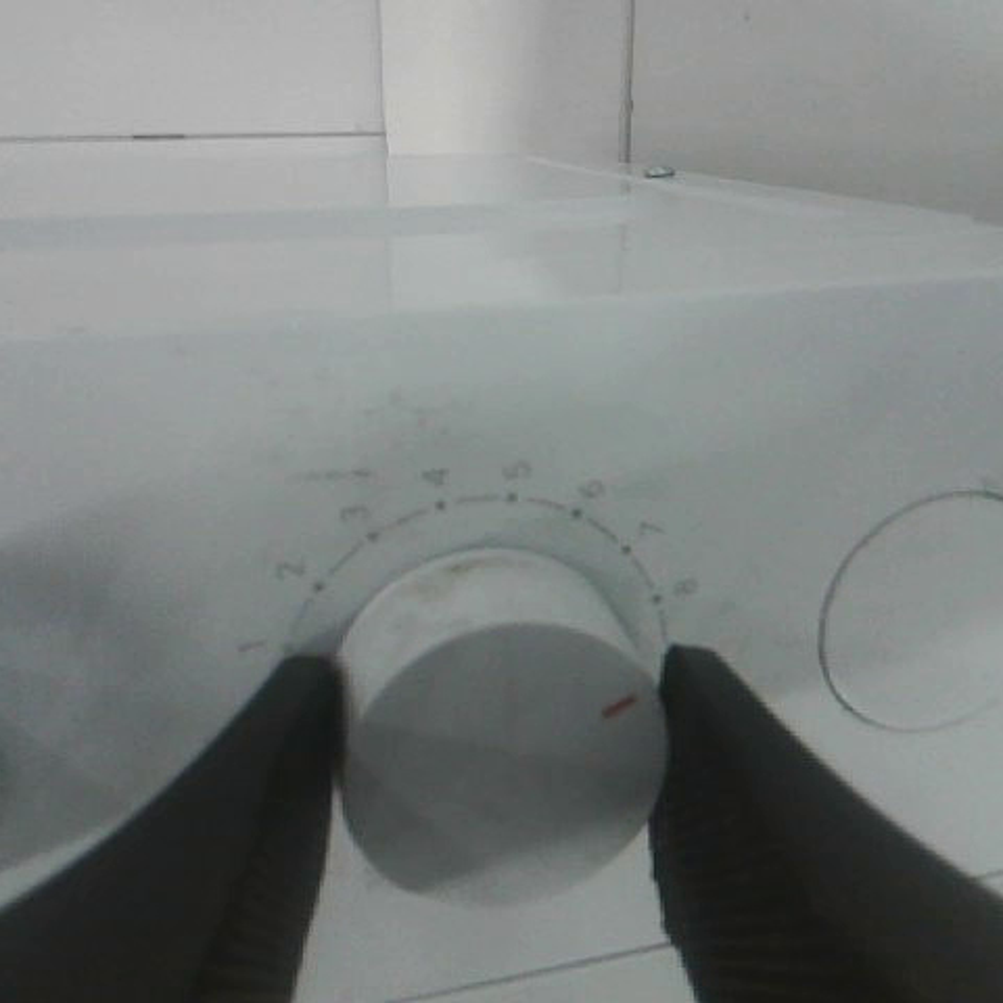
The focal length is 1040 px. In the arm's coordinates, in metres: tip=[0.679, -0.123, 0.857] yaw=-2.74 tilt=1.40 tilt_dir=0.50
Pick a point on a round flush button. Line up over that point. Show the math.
Round flush button: at (935, 607)
Spot straight below the gripper: (486, 732)
Offset right in the image ~ -0.011 m (as if seen from straight overhead; perspective puts the point's pixel right of the landing spot)
Offset up in the image ~ 0.004 m
Image right, in the arm's axes = (cos(yaw), sin(yaw)) = (cos(-2.74), sin(-2.74)) = (-0.920, -0.391)
Image up, in the arm's axes = (-sin(yaw), cos(yaw)) = (0.391, -0.920)
Move = offset right * image right + offset up * image up = -0.011 * (-0.920, -0.391) + 0.004 * (0.391, -0.920) = (0.012, 0.001) m
New position = tip + move = (0.679, -0.123) + (0.012, 0.001) = (0.691, -0.122) m
Length of the move = sqrt(0.012**2 + 0.001**2) = 0.012 m
Lined up before moving (within 0.02 m)? 0.012 < 0.02, so yes
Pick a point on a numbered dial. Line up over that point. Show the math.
Numbered dial: at (487, 805)
Spot straight below the gripper: (486, 732)
Offset right in the image ~ 0.011 m
Offset up in the image ~ 0.000 m
Image right, in the arm's axes = (cos(yaw), sin(yaw)) = (cos(-2.74), sin(-2.74)) = (-0.920, -0.391)
Image up, in the arm's axes = (-sin(yaw), cos(yaw)) = (0.391, -0.920)
Move = offset right * image right + offset up * image up = 0.011 * (-0.920, -0.391) + 0.000 * (0.391, -0.920) = (-0.010, -0.004) m
New position = tip + move = (0.679, -0.123) + (-0.010, -0.004) = (0.669, -0.127) m
Length of the move = sqrt((-0.010)**2 + (-0.004)**2) = 0.011 m
Lined up before moving (within 0.02 m)? 0.011 < 0.02, so yes
